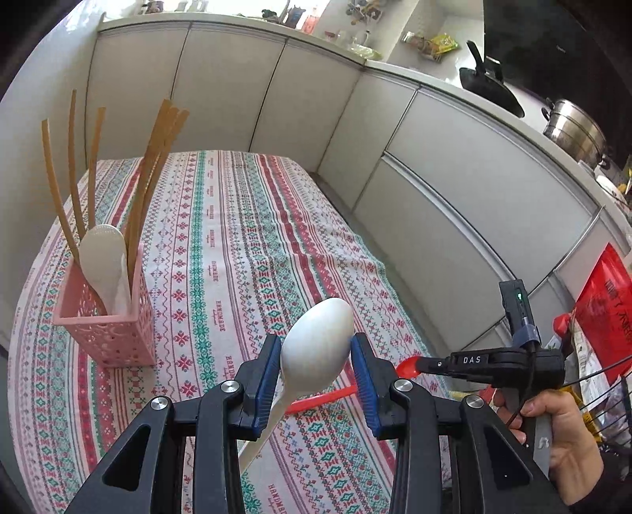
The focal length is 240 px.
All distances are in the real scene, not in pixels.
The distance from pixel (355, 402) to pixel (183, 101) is 1.113 m.
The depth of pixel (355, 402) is 0.258 m.
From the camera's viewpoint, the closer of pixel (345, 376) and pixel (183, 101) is pixel (345, 376).
